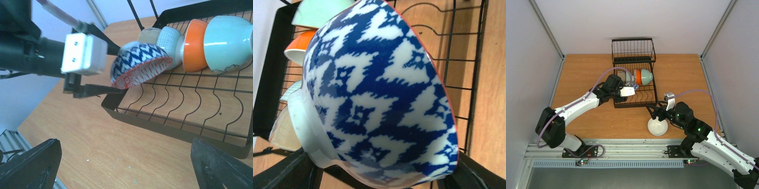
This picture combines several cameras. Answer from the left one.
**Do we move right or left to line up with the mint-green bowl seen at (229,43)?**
Right

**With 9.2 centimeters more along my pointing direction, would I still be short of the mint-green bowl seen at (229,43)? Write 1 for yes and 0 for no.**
1

